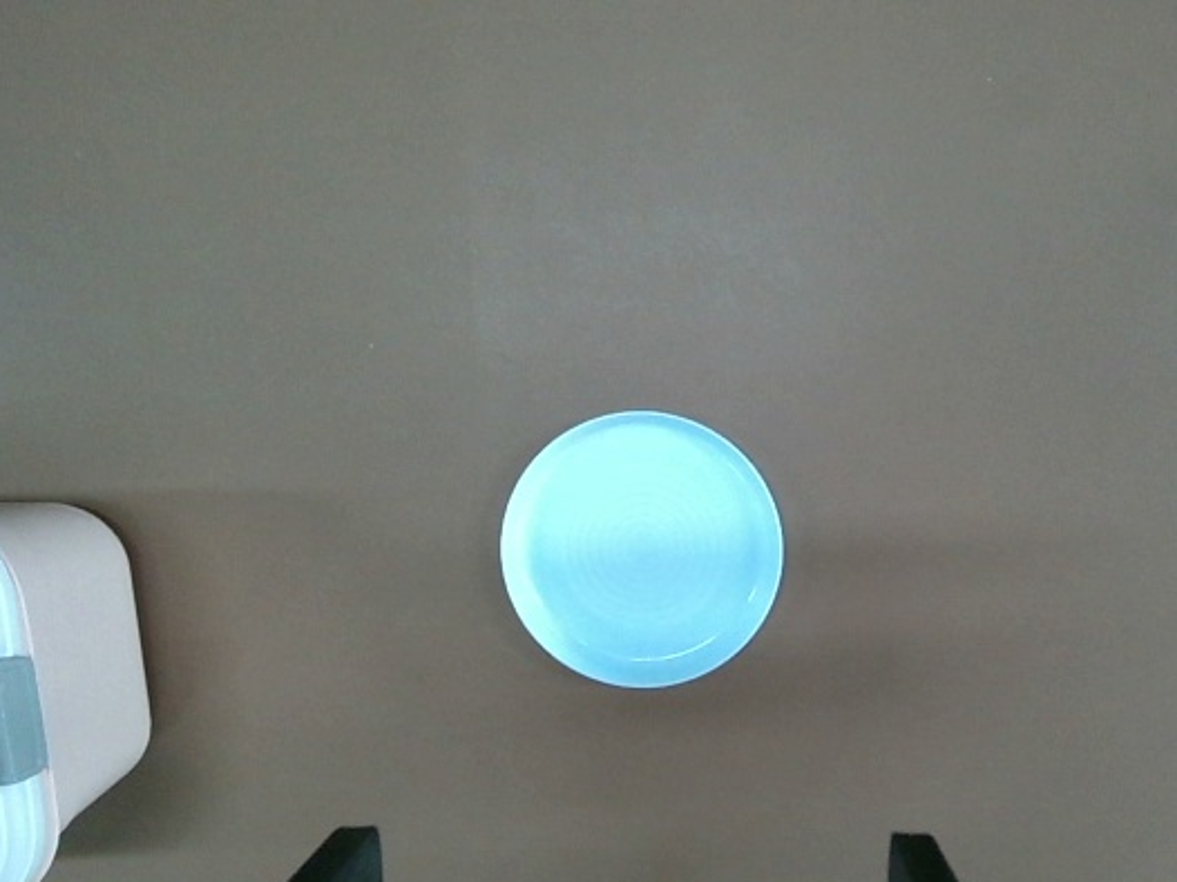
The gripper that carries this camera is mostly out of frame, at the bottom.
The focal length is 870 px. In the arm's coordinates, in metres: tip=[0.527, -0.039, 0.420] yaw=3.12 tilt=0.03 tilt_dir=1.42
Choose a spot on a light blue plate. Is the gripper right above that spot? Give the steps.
Light blue plate: pixel (642, 541)
Going straight down, the gripper lands at: (680, 536)
Gap right in the image ≈ -0.026 m
Gap up in the image ≈ -0.004 m
Image right, in the arm's axes = (cos(yaw), sin(yaw)) = (cos(3.12), sin(3.12)) = (-1.000, 0.022)
Image up, in the arm's axes = (-sin(yaw), cos(yaw)) = (-0.022, -1.000)
Move = gap right * image right + gap up * image up = -0.026 * (-1.000, 0.022) + (-0.004) * (-0.022, -1.000) = (0.026, 0.003) m
New position = tip + move = (0.527, -0.039) + (0.026, 0.003) = (0.553, -0.036) m
Distance to move = sqrt(0.026^2 + 0.003^2) = 0.026 m
Lined up (within 0.02 m)? 0.026 >= 0.02, so no
